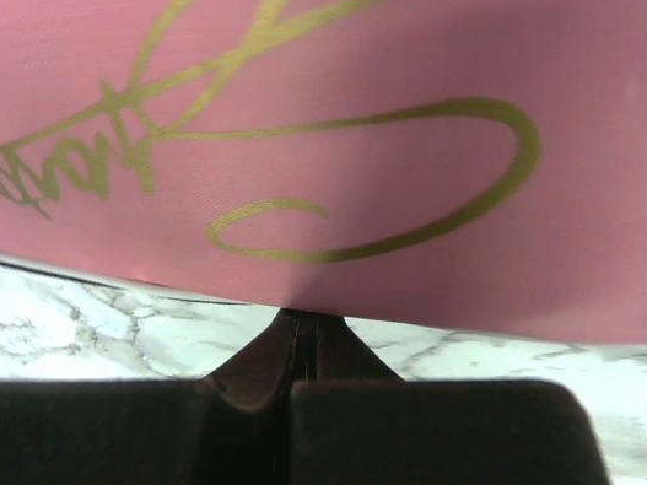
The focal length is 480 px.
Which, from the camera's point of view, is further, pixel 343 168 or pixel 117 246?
pixel 117 246

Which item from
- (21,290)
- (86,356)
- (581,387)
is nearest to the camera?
(581,387)

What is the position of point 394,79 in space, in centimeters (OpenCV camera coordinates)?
(1.4, -3.1, 9.0)

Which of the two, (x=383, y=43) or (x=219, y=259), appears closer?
(x=383, y=43)

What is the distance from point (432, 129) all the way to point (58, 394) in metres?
0.080

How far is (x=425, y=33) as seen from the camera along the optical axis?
8.4cm

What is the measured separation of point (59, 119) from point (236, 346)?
0.390ft

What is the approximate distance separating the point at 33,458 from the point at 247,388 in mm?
43

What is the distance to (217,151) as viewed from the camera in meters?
0.111

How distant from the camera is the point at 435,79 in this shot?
88 millimetres

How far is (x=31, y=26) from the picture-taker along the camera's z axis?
10.4 centimetres

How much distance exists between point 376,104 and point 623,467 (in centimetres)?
17.6

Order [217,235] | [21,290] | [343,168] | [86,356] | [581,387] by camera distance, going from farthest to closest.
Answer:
[86,356]
[21,290]
[581,387]
[217,235]
[343,168]

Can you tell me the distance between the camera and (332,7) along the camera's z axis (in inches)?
3.37

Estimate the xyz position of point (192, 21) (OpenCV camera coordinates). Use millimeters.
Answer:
(-26, -44, 94)

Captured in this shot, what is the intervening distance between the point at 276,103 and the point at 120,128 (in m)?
0.041

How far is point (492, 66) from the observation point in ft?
0.275

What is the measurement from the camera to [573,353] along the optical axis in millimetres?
139

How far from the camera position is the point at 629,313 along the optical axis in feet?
0.370

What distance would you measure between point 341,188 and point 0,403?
0.270 ft

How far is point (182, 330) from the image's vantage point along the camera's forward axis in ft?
0.692

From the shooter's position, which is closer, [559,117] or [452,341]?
[559,117]

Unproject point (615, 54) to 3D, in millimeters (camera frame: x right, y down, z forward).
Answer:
(48, -31, 77)
